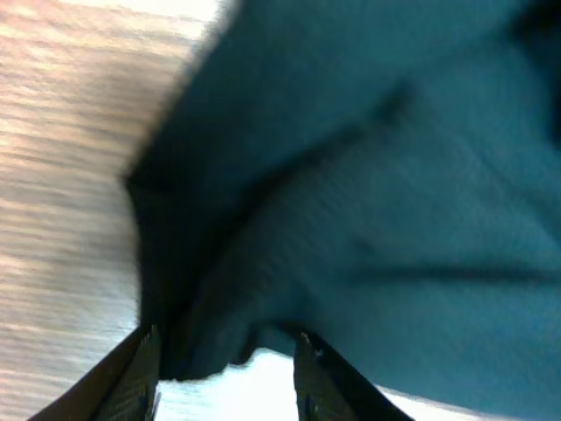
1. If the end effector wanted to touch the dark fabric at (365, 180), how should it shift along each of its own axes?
Right 4.1 centimeters, then up 3.1 centimeters, then forward 3.5 centimeters
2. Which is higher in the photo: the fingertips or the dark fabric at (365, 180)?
The dark fabric at (365, 180)
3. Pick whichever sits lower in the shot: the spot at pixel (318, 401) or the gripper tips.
The spot at pixel (318, 401)
